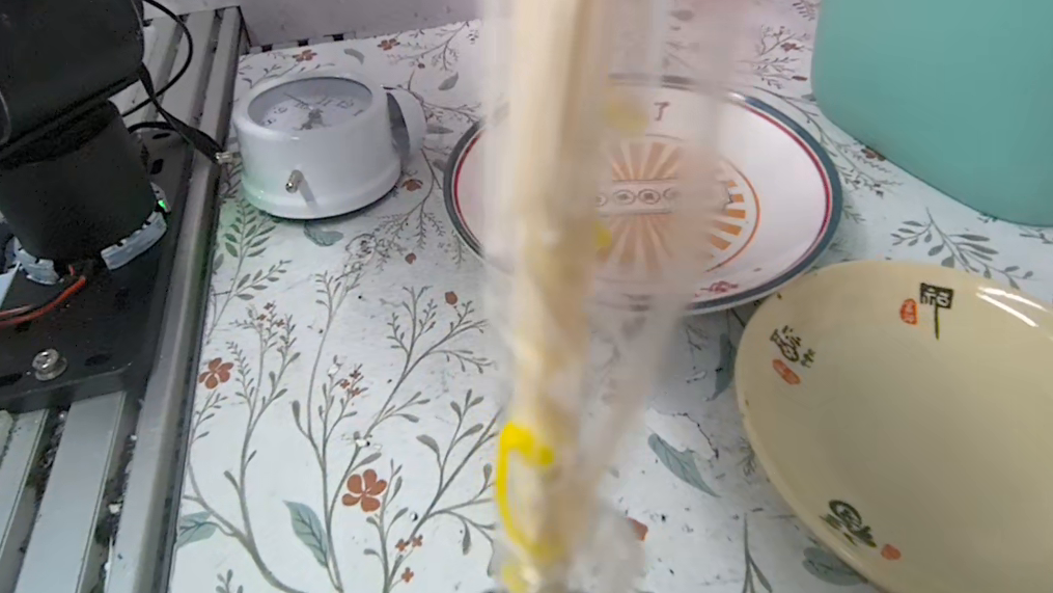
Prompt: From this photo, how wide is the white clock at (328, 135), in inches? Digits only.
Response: 3.9

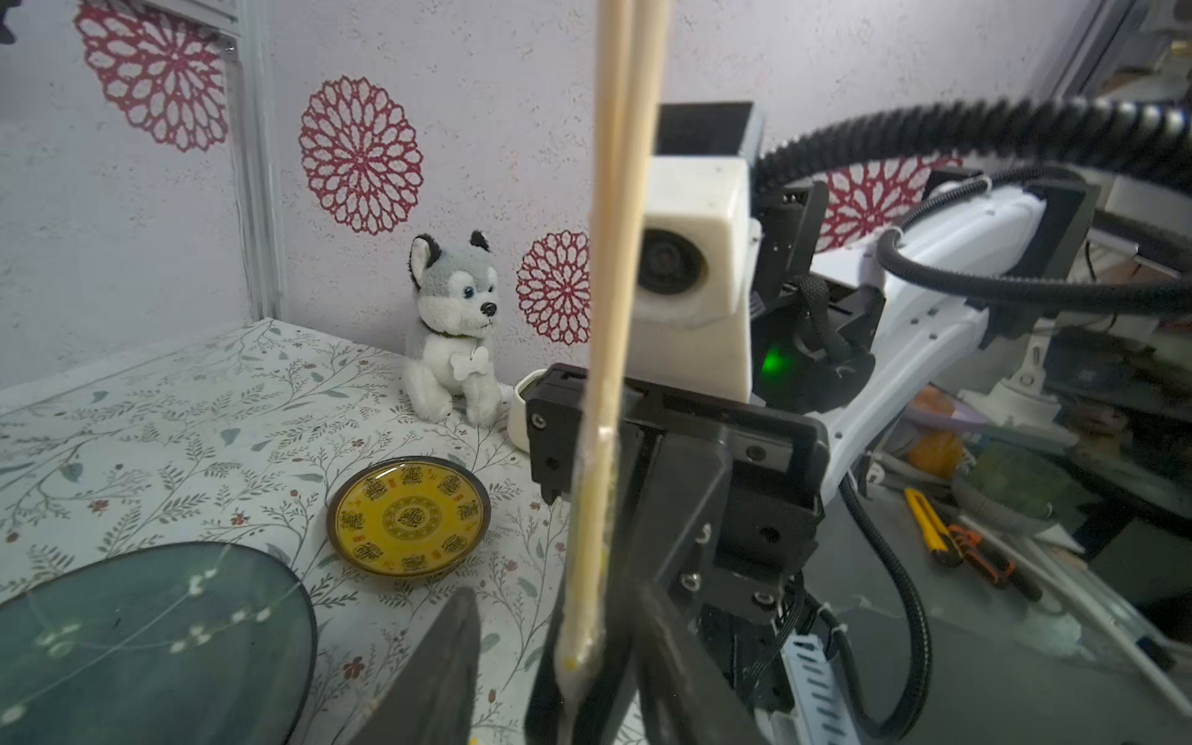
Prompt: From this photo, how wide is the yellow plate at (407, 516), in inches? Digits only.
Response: 5.9

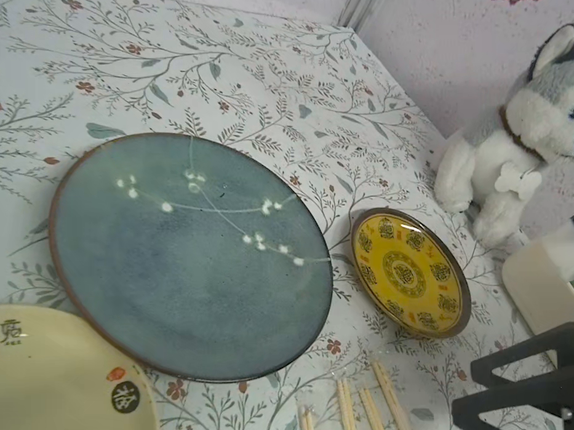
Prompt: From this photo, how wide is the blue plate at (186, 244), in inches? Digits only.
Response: 7.9

